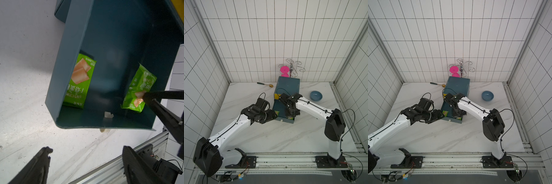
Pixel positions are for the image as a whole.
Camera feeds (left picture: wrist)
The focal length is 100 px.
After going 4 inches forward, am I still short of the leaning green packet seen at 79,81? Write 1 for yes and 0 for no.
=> 0
